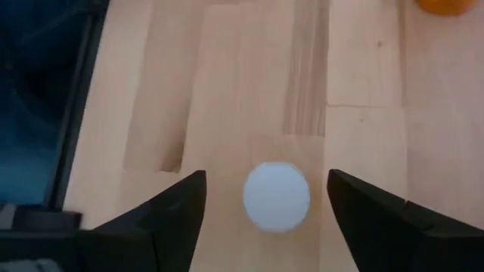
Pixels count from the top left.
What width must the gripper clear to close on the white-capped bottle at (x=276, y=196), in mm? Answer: Approximately 25 mm.
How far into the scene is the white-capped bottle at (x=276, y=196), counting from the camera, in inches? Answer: Approximately 3.7 in.
